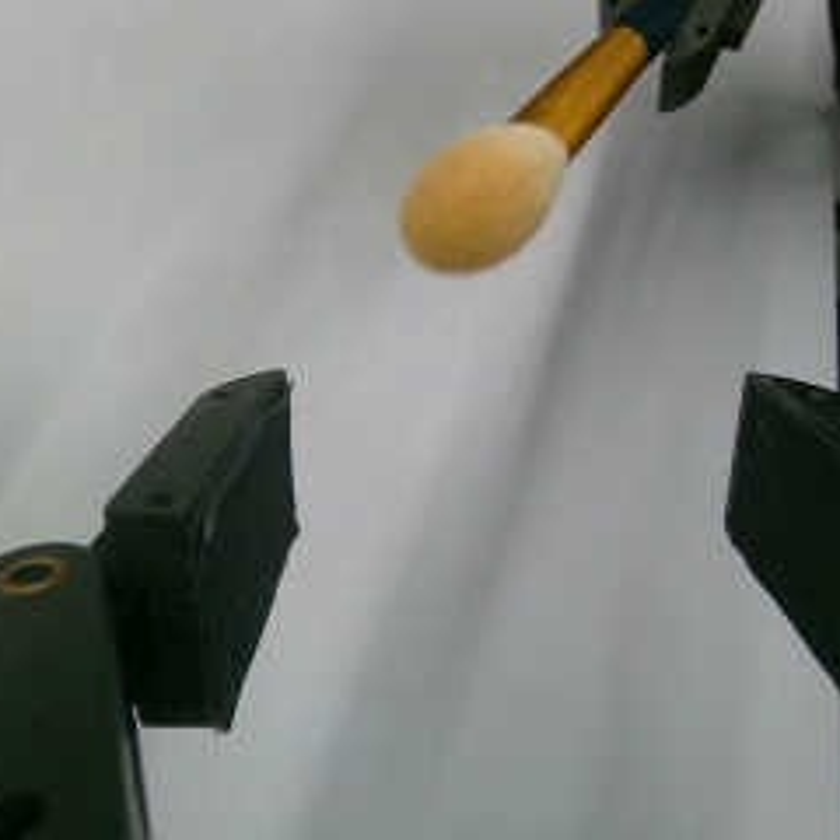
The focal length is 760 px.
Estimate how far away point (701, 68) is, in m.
0.19
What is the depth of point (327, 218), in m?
0.28
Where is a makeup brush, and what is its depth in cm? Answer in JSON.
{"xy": [484, 183], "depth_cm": 12.9}
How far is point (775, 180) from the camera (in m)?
0.35
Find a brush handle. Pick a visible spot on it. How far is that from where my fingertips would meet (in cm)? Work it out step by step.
Where the fingertips would meet: at (505, 433), depth: about 11.2 cm
Brush handle: at (575, 103), depth: about 15.1 cm
Forward = object depth - fingertip depth = 15.1 - 11.2 = 3.9 cm
Right of the fingertips: about 1.8 cm
Down from the fingertips: about -6.5 cm
Distance = sqrt(forward^2 + right^2 + down^2) = sqrt(3.9^2 + 1.8^2 + (-6.5)^2) = 7.8 cm
